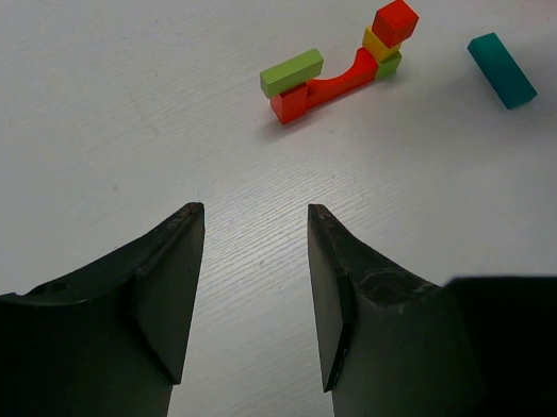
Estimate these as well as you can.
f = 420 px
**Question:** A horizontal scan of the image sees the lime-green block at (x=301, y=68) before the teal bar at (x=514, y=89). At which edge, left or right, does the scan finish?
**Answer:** right

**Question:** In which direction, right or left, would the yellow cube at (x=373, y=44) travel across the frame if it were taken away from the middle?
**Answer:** right

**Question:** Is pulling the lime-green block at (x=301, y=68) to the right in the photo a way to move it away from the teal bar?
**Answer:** no

